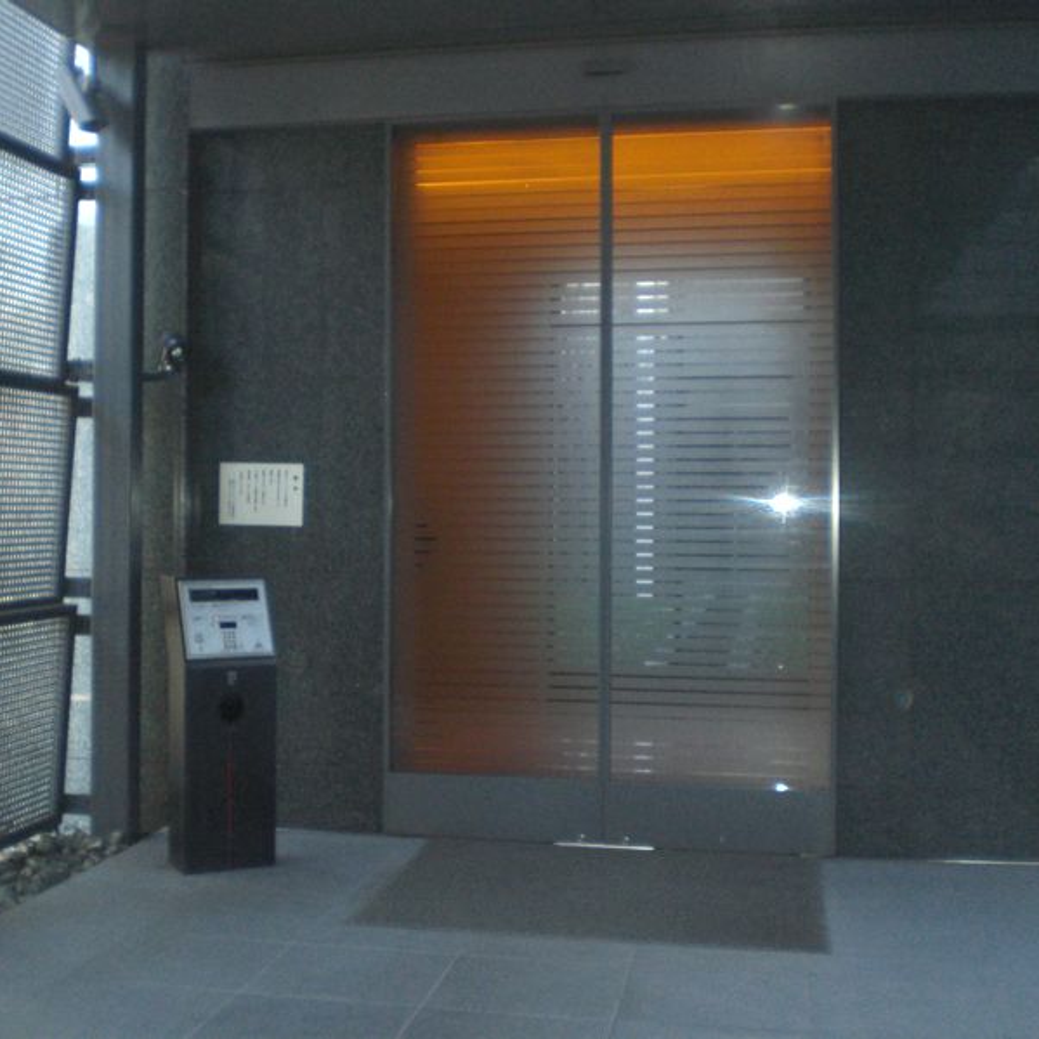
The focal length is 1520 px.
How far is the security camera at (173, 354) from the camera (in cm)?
683.0
